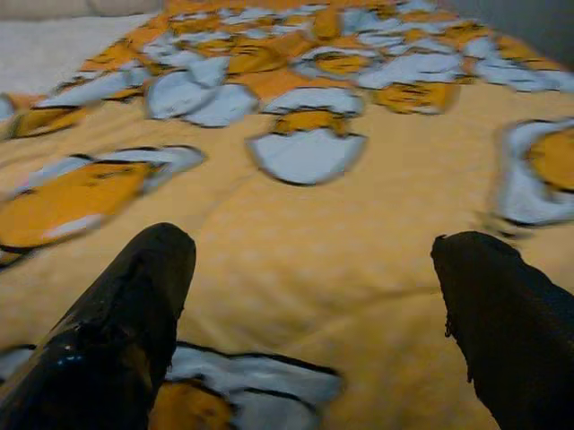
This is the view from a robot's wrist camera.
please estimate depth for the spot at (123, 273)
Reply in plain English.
Seen from the camera, the spot at (123, 273) lies at a depth of 7.1 cm.
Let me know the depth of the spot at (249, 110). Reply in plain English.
From the lens, the spot at (249, 110) is about 51.9 cm away.
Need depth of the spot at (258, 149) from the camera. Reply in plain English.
The distance between the lens and the spot at (258, 149) is 43.6 cm.
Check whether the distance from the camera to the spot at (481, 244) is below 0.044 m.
Nope.
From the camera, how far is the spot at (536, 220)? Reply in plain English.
Looking through the camera, the spot at (536, 220) is about 33.1 cm away.
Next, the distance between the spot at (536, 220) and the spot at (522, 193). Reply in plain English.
Going straight from the spot at (536, 220) to the spot at (522, 193) covers 3.5 cm.
